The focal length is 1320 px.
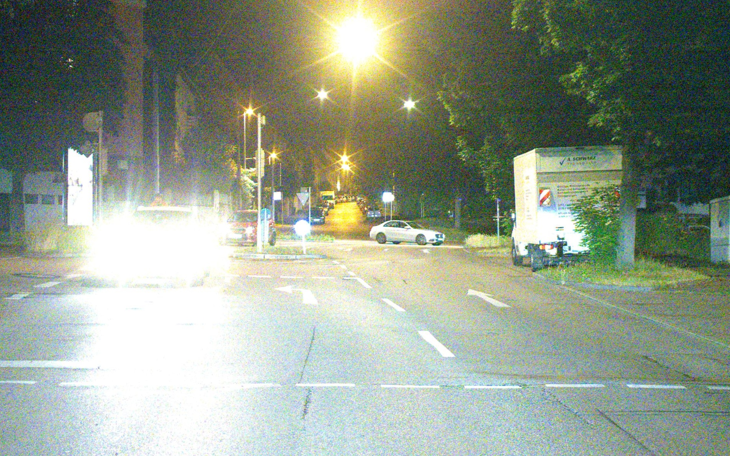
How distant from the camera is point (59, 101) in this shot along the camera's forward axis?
158ft

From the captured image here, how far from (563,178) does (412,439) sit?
23.2 meters

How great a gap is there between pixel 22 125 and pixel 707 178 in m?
27.3

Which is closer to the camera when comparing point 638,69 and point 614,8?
point 638,69

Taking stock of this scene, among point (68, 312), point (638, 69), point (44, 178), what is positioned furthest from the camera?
point (44, 178)

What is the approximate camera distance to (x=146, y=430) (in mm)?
9134

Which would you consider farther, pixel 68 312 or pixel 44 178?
pixel 44 178

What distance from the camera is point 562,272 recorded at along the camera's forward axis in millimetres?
29592

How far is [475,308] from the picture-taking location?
68.9 feet

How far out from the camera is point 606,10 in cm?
2722

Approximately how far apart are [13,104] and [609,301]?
31.3 m

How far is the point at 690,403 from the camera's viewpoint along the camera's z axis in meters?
10.7

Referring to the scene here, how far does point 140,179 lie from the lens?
68.4 m

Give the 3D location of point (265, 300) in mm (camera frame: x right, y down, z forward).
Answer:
(-1637, 1191, 21709)

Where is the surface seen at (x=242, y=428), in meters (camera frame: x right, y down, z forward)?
(-0.87, 1.41, 9.38)

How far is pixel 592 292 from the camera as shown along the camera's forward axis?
984 inches

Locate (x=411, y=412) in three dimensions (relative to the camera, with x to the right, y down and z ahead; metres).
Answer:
(0.36, 1.42, 10.26)

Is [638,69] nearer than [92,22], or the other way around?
[638,69]

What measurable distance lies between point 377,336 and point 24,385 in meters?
5.77

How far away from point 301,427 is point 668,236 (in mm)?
34273

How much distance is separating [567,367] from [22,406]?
18.1ft

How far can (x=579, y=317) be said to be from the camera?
63.7ft

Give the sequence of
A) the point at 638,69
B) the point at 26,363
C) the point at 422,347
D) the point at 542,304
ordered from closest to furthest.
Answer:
the point at 26,363, the point at 422,347, the point at 542,304, the point at 638,69
